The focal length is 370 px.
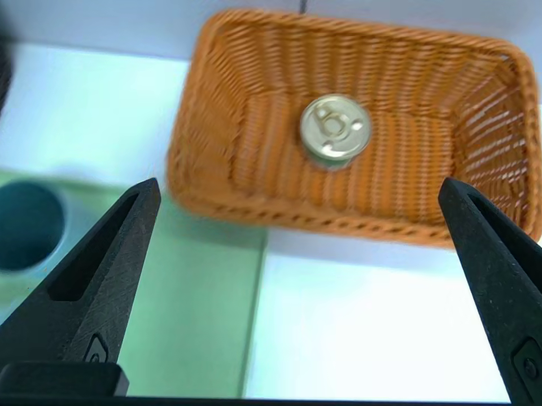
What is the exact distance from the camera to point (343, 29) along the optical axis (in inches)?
12.96

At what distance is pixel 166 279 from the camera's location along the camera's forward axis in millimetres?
347

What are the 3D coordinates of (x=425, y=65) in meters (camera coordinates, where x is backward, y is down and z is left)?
(-0.345, -0.130, -0.145)

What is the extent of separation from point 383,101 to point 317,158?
0.350 feet

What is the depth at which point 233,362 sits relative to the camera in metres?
0.32

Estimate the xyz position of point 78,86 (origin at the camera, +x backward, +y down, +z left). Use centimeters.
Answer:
(-41.6, -13.4, 22.0)

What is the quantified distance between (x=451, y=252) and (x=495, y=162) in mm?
94

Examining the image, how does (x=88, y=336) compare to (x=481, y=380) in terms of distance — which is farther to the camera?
(x=481, y=380)

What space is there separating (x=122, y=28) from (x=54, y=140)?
142 mm

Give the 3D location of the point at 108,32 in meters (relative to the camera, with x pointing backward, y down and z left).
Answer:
(-0.396, -0.187, 0.177)

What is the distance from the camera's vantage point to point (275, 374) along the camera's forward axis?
323 millimetres

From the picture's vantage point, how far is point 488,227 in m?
0.09

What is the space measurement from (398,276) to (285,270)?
10.8cm

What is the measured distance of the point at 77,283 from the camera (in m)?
0.08

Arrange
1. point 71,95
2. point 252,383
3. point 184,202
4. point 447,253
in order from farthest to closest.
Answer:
point 71,95
point 447,253
point 252,383
point 184,202

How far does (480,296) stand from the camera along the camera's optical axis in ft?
0.30

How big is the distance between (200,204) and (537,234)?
25.4 cm

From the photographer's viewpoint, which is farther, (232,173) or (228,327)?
(232,173)

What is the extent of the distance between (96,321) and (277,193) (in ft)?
0.98

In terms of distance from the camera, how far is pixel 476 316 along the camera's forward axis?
1.113 ft

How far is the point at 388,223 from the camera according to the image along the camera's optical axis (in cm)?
27.4

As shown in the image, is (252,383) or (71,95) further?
(71,95)

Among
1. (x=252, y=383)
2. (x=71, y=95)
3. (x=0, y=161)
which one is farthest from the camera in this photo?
(x=71, y=95)
